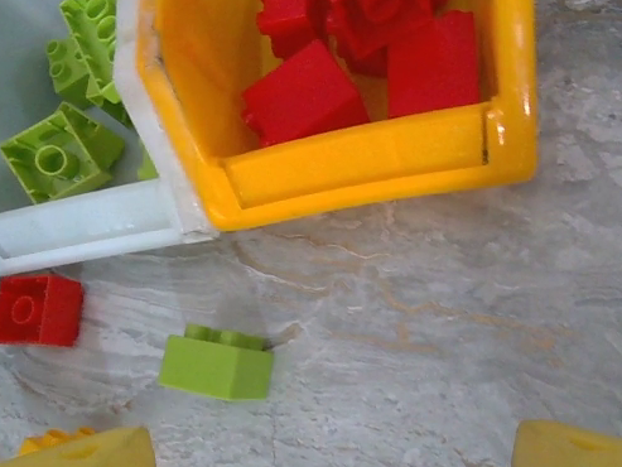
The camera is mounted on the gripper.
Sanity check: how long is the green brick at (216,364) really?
Roughly 4.2 centimetres.

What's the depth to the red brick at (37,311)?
Roughly 22.5 centimetres.

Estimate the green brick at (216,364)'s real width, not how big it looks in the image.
Roughly 2.4 centimetres.

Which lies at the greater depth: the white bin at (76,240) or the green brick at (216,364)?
The white bin.

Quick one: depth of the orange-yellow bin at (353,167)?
Roughly 16.9 centimetres.

